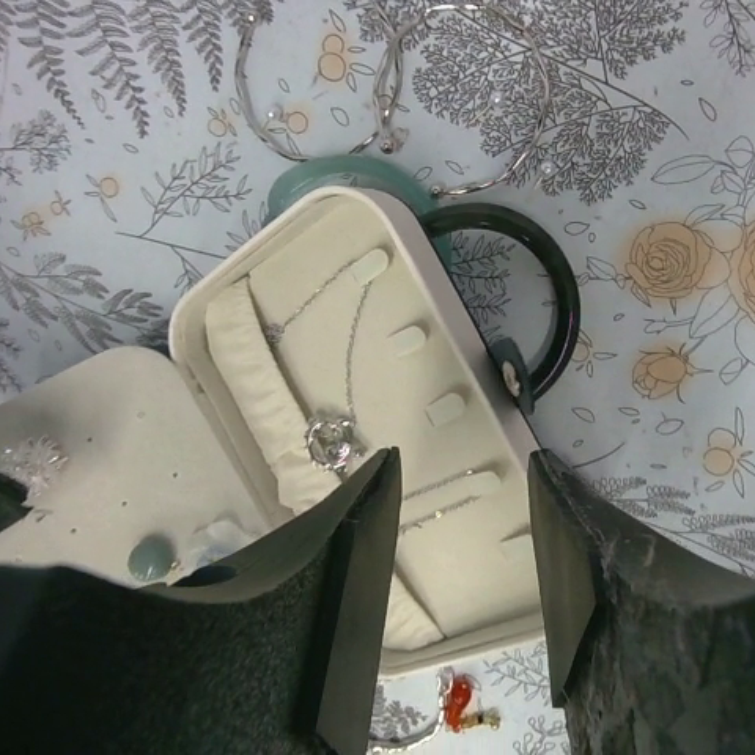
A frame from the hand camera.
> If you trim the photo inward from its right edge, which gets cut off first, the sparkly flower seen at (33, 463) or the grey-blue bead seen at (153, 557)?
the grey-blue bead
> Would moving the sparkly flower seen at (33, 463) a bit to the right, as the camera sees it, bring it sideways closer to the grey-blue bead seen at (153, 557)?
yes
